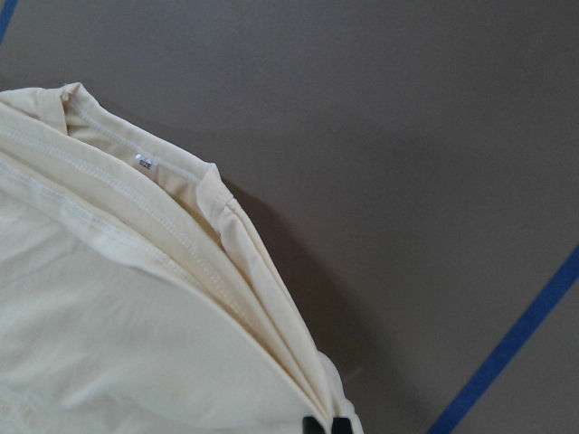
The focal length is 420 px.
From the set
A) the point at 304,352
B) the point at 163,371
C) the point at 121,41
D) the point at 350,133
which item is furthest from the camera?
the point at 121,41

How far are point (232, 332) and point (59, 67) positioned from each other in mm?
234

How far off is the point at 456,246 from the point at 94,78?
25.9 cm

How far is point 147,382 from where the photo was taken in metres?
0.225

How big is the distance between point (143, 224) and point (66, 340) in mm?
95

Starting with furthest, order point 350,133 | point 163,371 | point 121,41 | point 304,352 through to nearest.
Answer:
point 121,41
point 350,133
point 163,371
point 304,352

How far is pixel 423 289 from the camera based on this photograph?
0.241 metres

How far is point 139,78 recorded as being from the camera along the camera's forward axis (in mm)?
278

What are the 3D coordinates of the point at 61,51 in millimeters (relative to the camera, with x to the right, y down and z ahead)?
(-161, -116, 293)

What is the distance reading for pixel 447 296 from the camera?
0.779 ft

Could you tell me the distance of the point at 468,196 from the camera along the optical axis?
0.230 m

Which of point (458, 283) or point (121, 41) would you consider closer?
point (458, 283)

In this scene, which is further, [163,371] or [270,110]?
[270,110]

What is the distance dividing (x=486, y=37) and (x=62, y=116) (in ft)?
0.765

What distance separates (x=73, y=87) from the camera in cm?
25.5

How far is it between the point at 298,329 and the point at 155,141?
126 mm

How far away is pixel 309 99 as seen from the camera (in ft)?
0.816

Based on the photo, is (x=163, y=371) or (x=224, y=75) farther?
(x=224, y=75)

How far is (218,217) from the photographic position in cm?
20.3

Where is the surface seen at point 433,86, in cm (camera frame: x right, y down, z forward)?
(7.8, -7.1, 22.9)

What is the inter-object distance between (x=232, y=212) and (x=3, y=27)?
25.0 centimetres

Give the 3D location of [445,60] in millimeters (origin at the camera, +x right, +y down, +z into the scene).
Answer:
(84, -84, 226)

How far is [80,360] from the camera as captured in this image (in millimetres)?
243
